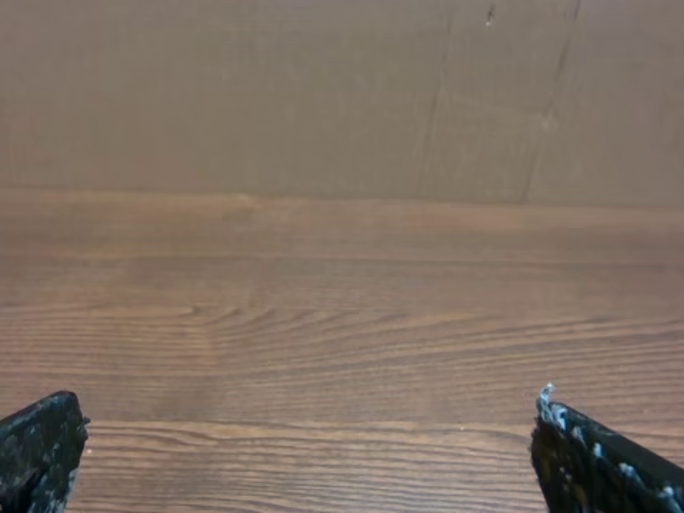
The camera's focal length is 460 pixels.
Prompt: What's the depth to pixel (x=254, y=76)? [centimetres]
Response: 54.8cm.

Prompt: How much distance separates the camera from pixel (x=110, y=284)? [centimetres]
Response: 41.5cm.

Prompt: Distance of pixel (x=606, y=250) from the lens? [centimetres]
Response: 54.3cm.

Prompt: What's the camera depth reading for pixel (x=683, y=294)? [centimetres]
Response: 47.2cm.

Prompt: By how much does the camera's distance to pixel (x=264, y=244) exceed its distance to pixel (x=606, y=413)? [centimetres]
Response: 17.1cm.

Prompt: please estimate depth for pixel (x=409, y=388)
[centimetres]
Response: 33.4cm.

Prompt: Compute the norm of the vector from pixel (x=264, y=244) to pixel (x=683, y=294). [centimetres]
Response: 42.4cm.

